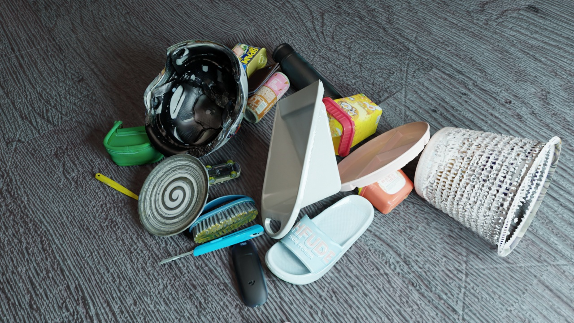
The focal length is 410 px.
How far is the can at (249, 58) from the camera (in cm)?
113.2
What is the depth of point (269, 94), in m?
1.01
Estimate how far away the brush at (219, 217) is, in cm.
84.2
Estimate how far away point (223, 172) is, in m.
0.90
